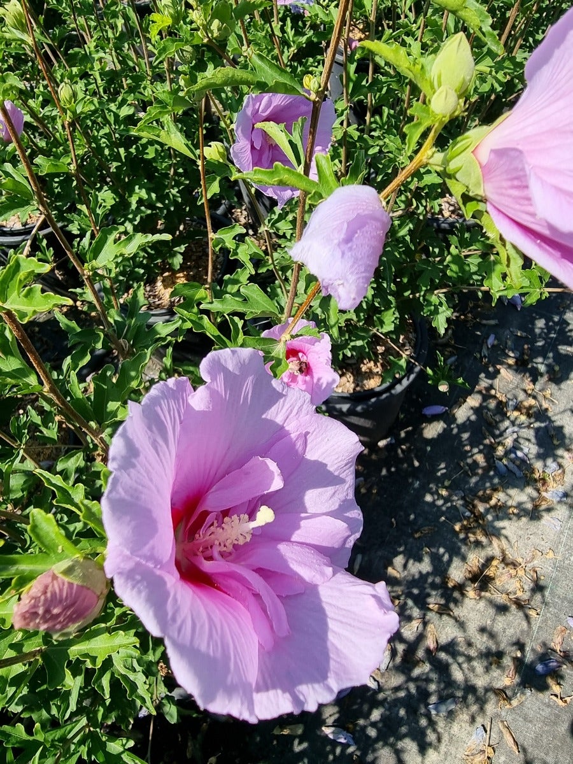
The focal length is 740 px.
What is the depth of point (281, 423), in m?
0.24
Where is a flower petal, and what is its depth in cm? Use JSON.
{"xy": [146, 473], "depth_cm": 20.5}
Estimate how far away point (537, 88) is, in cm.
19.4
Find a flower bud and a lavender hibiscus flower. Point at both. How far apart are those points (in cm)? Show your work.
Flower bud: at (62, 598), depth ≈ 21.6 cm
Lavender hibiscus flower: at (242, 541), depth ≈ 23.9 cm
Difference across the image ≈ 5.2 cm
Depth difference = 23.9 − 21.6 = 2.3 cm
Total distance = √(difference across the image² + depth difference²) = √(5.2² + 2.3²) = 5.7 cm
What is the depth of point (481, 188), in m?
0.21
